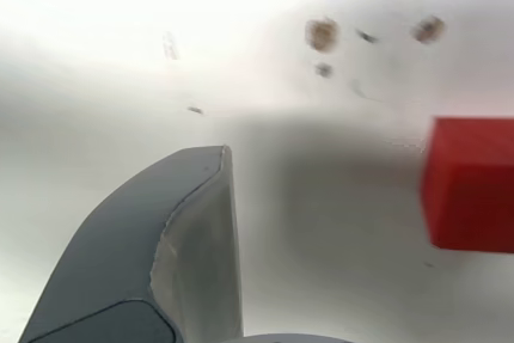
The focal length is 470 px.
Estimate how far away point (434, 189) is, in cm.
19.1
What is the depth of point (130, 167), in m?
0.241
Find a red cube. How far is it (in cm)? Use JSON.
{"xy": [496, 175], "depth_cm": 16.5}
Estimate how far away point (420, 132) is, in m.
0.201
